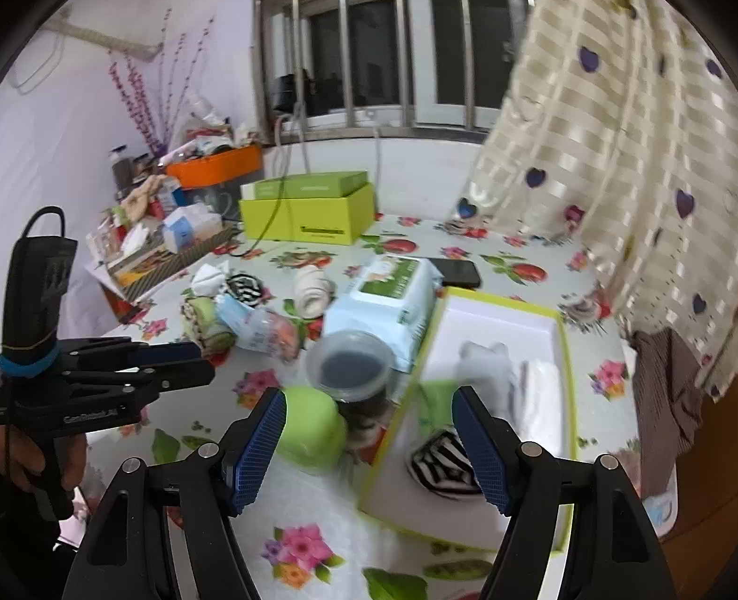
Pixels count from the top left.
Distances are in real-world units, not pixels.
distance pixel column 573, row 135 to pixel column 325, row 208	48.5 cm
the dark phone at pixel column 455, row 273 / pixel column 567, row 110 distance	36.5 cm
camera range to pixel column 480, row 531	15.0 cm
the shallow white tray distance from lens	34.3 cm
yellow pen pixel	Not in the image
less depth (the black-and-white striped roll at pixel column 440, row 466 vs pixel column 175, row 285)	The black-and-white striped roll at pixel column 440, row 466
